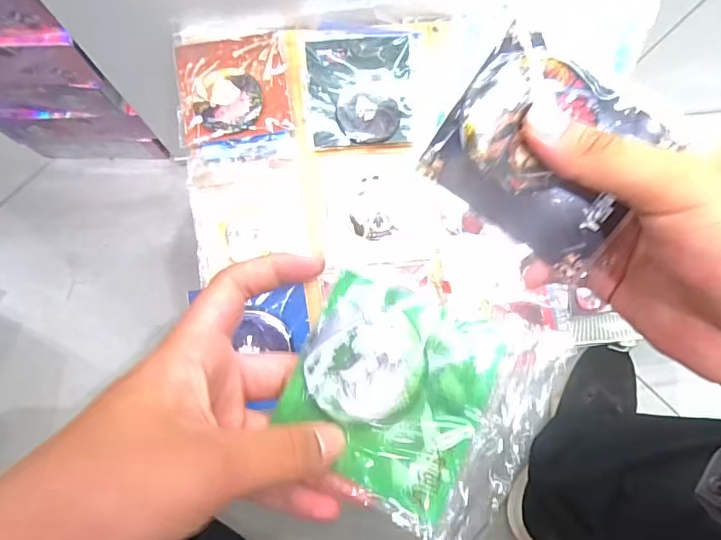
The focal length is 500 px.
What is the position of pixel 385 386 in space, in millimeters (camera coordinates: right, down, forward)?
(11, 53, 225)

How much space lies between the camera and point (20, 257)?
0.705 meters

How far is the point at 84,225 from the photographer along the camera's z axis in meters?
0.739

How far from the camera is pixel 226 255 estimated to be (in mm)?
401

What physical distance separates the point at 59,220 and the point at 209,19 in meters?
0.448

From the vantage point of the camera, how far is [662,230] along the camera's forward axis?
18.1 cm

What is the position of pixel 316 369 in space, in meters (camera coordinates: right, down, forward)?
(-0.021, 0.047, 0.235)

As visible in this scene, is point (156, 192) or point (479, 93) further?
point (156, 192)

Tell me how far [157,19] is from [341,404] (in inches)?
15.32

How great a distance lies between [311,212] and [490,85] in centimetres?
24.0

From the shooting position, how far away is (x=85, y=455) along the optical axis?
0.590ft

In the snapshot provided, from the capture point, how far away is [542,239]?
0.736 feet

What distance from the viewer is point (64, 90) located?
569mm

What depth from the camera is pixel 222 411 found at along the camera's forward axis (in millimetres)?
230

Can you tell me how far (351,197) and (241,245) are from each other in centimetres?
10.1

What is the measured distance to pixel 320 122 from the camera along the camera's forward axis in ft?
1.427

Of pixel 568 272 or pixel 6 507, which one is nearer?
pixel 6 507

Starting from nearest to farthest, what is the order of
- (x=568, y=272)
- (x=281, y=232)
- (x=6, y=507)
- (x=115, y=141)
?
(x=6, y=507) < (x=568, y=272) < (x=281, y=232) < (x=115, y=141)

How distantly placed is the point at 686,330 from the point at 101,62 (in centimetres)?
53.2

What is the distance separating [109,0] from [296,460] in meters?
0.410

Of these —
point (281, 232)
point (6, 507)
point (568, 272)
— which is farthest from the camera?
point (281, 232)

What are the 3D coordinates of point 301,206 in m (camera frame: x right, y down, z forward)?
(-0.050, -0.054, 0.425)
